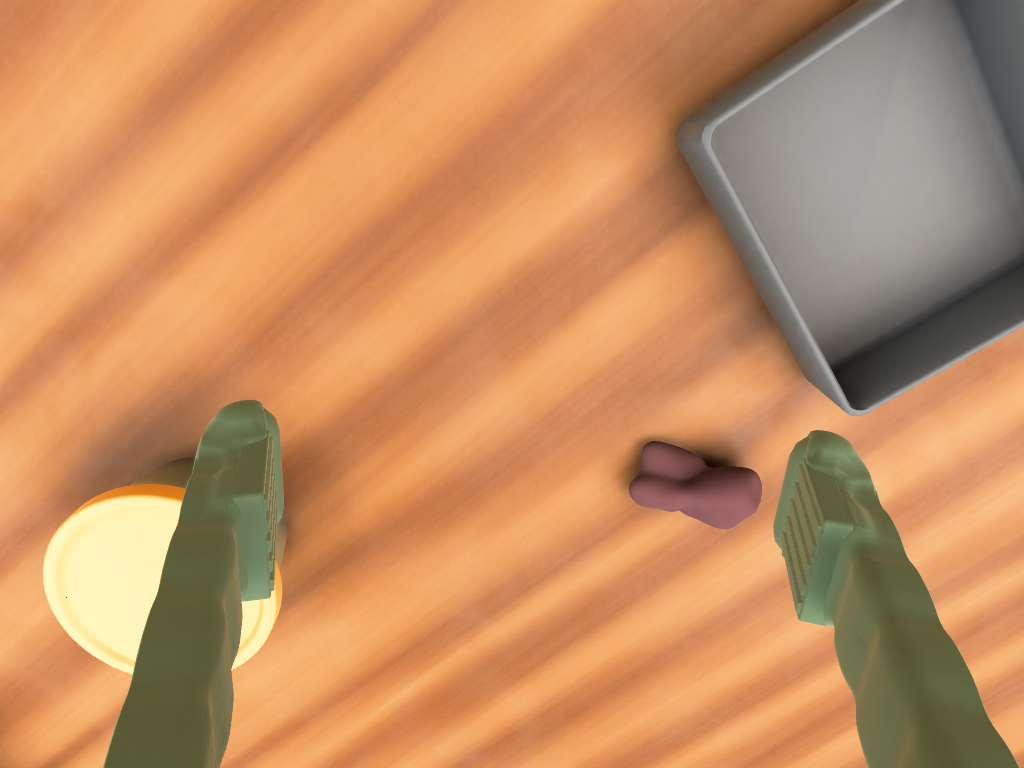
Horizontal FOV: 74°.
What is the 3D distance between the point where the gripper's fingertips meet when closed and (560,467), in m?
0.145

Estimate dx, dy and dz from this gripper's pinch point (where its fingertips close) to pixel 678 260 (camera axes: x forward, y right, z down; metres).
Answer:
(0.109, 0.063, -0.074)

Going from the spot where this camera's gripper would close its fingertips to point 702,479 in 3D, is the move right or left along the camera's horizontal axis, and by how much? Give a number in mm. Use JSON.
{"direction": "right", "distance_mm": 78}

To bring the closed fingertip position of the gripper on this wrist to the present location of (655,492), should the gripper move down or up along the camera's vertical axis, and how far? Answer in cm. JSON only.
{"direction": "down", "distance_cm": 2.5}

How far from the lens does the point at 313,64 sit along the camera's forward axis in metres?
0.255

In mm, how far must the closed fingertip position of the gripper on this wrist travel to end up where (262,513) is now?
68

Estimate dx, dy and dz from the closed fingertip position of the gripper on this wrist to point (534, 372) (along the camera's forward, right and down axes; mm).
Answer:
(126, 4, -27)

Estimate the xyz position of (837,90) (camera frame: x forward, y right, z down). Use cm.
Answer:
(25.9, 12.3, -11.1)

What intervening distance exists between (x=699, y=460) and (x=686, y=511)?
24 millimetres

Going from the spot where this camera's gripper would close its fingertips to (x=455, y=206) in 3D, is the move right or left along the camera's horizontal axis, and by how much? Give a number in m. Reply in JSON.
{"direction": "left", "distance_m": 0.028}

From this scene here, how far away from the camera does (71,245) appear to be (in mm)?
277

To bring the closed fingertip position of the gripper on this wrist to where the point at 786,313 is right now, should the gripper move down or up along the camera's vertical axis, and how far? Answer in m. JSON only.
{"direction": "up", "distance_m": 0.049}

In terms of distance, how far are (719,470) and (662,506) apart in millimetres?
30

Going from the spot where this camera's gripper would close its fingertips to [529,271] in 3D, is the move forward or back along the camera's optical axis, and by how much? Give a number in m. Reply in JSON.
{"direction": "forward", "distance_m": 0.110}

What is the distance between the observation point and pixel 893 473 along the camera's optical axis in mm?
324

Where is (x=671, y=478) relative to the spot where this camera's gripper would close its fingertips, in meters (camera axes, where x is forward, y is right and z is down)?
(0.129, 0.065, 0.020)

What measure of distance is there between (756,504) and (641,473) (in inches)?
2.00

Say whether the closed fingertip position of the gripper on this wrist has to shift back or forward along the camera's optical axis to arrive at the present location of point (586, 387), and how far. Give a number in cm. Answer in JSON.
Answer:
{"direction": "forward", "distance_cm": 12.9}

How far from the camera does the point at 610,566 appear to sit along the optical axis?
0.340 metres

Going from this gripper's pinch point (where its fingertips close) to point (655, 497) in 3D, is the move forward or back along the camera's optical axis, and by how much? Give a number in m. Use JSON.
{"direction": "forward", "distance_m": 0.125}
